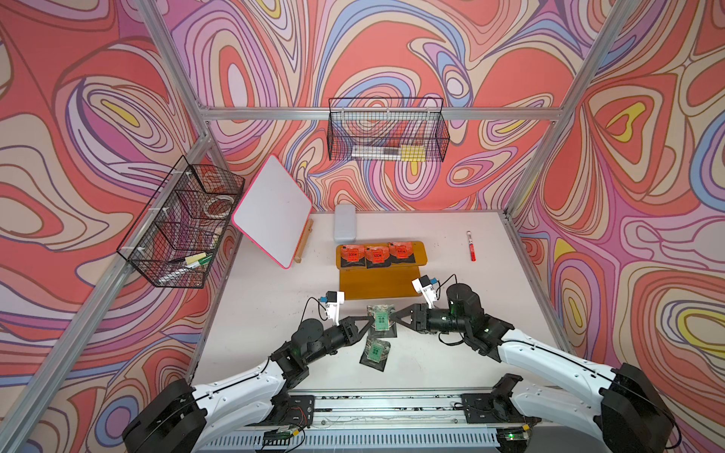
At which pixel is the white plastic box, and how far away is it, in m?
(344, 218), 1.183 m
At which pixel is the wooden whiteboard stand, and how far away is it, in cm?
(302, 245), 105.0 cm
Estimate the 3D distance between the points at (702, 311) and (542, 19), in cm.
77.9
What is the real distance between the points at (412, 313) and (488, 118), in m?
0.720
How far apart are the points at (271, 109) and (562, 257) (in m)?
1.091
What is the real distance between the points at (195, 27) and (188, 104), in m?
0.212
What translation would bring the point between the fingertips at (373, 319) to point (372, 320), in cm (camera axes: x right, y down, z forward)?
-0.3, 0.0, -0.6
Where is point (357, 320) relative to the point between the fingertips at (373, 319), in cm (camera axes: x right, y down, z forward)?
-4.3, -0.6, -2.8
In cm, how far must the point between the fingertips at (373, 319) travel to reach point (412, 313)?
11.5
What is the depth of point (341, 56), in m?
0.810
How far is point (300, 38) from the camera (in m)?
0.775
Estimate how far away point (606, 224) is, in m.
0.756
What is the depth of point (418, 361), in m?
0.836
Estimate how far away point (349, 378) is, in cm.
81.2
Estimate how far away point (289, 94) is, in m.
0.889
